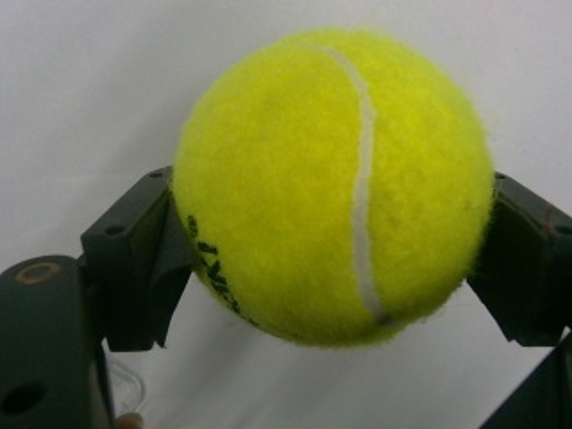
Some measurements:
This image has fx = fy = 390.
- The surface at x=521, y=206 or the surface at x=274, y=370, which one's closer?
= surface at x=521, y=206
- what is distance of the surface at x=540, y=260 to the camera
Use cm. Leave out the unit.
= 7.5
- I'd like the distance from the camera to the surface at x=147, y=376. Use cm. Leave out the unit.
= 15.2
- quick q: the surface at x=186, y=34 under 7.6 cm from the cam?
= Nope
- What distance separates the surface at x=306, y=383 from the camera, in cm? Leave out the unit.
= 15.6
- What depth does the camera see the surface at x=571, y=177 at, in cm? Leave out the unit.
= 15.1
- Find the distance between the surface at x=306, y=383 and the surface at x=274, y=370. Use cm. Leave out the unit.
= 1.4
